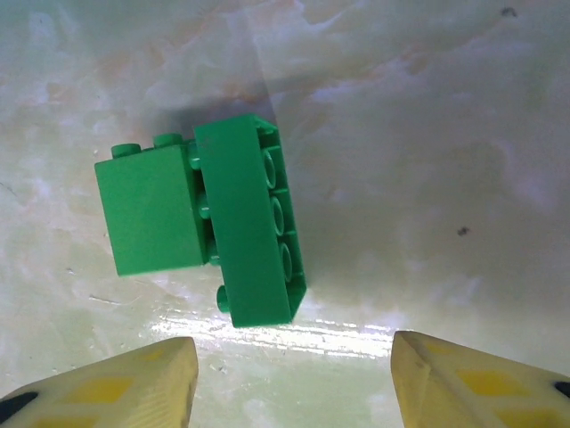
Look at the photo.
Q1. What's the z-distance of the green lego at (x=240, y=162) from the camera, in inches? Number only.
A1. 4.0

Q2. I'd like the real length of the green lego at (x=240, y=162), please. Use inches. Number only.
A2. 2.5

